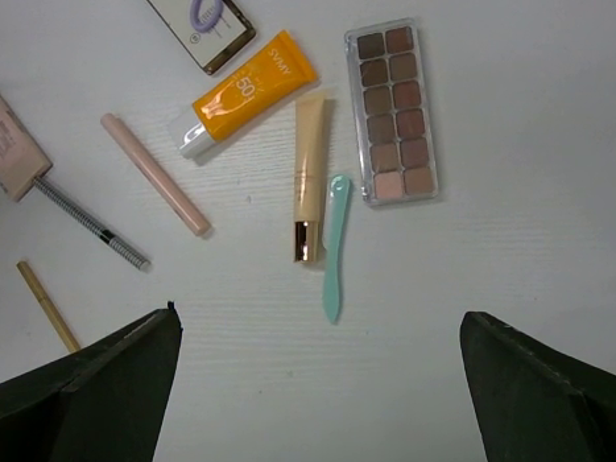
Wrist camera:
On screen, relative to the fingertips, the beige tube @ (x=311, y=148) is higher.
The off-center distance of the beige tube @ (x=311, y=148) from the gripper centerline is 0.5 centimetres to the left.
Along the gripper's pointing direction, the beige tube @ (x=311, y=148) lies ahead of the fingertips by 21.2 centimetres.
